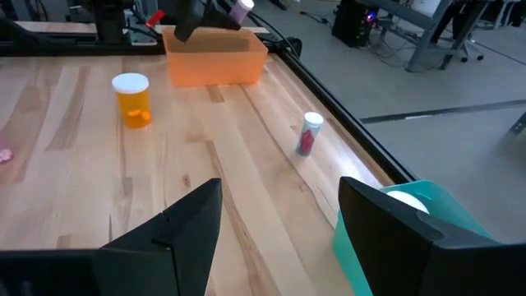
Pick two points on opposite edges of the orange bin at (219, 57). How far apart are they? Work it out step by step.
Actual span ≈ 17.6 cm
Opposite edges: (167, 57), (265, 57)
Span in pixels = 265 - 167 = 98 px
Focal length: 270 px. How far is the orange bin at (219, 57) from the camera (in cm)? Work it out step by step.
Distance = focal length · actual span / span in pixels = 270 · 17.6 / 98 = 48.5 cm
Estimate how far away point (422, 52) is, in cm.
279.2
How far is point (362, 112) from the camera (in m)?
2.154
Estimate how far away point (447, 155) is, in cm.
186.6
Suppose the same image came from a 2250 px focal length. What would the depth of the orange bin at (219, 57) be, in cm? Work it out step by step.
Distance = focal length · actual span / span in pixels = 2250 · 17.6 / 98 = 404.1 cm
